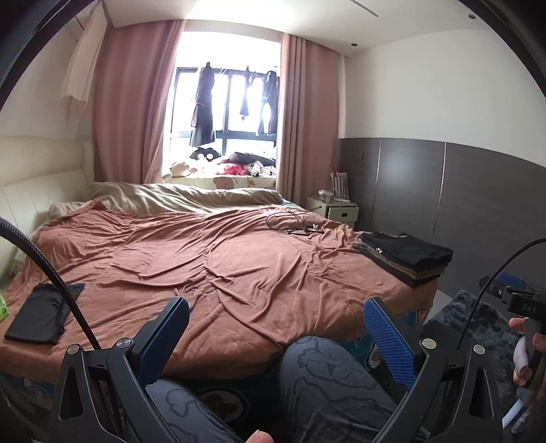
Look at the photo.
[INFO] depth at the spot at (264, 282) (meters): 0.592
[INFO] closest to lens, the spot at (312, 259) or the spot at (134, 122): spot at (312, 259)
[INFO] farther one between the spot at (129, 84) and the spot at (198, 295): spot at (129, 84)
